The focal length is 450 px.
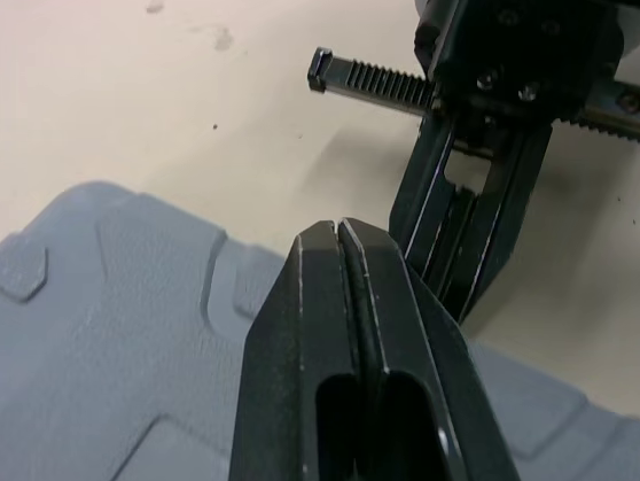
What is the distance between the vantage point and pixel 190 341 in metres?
0.131

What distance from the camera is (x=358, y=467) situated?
2.50 inches

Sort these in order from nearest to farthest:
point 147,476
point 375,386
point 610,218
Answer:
point 375,386, point 147,476, point 610,218

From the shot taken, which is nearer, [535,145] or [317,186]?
[535,145]

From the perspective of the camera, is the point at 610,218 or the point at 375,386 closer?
the point at 375,386

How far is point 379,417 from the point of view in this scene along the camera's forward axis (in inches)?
2.36

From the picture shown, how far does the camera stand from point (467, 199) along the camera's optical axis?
137 mm

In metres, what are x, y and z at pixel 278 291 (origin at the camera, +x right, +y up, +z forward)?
(-0.007, -0.008, 0.071)

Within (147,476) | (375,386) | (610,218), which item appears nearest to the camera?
(375,386)

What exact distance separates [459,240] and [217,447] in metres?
0.088

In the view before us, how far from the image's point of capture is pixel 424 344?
0.199ft

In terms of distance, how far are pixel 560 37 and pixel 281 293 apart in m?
0.104

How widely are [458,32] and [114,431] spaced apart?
0.469 ft

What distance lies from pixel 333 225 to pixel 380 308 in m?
0.026

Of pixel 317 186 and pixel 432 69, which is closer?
pixel 432 69

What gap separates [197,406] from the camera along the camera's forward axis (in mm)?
119

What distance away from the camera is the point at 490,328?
0.446 feet

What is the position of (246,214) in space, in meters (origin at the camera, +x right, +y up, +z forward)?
(-0.030, 0.011, 0.181)

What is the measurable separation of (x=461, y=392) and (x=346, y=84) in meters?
0.126

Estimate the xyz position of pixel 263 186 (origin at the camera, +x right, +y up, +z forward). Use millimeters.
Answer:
(-24, 23, 190)

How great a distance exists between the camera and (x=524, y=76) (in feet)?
0.394

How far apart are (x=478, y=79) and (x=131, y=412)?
0.431 feet

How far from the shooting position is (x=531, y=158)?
13.1cm
